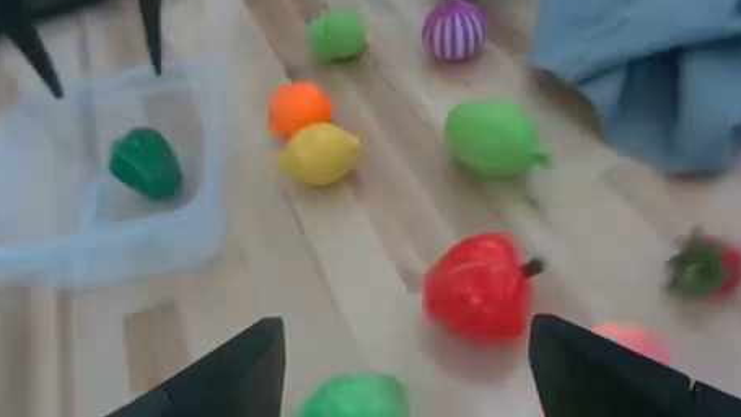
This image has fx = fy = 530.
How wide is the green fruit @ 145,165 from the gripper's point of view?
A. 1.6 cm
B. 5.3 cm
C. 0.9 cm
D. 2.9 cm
B. 5.3 cm
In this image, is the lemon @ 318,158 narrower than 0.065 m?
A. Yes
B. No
A. Yes
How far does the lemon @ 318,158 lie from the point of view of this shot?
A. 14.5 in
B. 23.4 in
A. 14.5 in
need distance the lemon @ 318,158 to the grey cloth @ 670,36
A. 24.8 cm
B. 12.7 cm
A. 24.8 cm
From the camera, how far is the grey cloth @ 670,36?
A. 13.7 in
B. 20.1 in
A. 13.7 in
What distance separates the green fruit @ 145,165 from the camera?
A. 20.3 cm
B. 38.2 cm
B. 38.2 cm
